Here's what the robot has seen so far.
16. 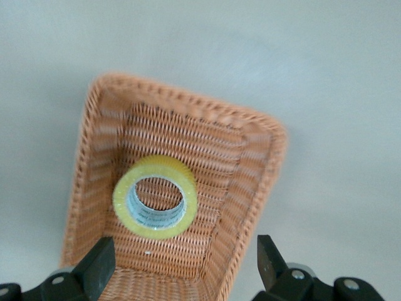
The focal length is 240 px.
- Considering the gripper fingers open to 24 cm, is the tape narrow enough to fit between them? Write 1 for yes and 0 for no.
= 1
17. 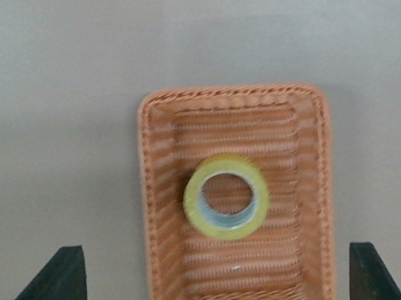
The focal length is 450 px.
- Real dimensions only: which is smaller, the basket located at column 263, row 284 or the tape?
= tape
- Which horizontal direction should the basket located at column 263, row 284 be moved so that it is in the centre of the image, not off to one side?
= left
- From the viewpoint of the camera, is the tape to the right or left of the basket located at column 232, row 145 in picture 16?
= left
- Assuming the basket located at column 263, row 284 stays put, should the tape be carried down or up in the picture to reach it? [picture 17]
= down
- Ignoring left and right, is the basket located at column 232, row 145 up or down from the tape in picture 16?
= up
